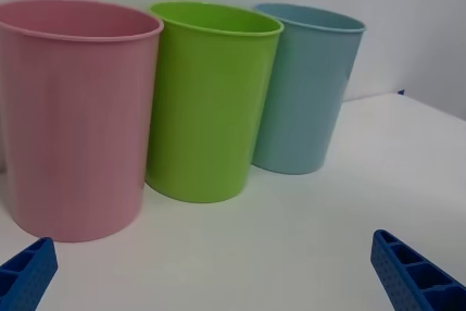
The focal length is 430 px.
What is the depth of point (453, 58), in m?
1.103
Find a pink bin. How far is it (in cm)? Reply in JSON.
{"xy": [73, 113], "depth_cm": 38.1}
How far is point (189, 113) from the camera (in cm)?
48.8
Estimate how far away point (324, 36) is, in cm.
53.8
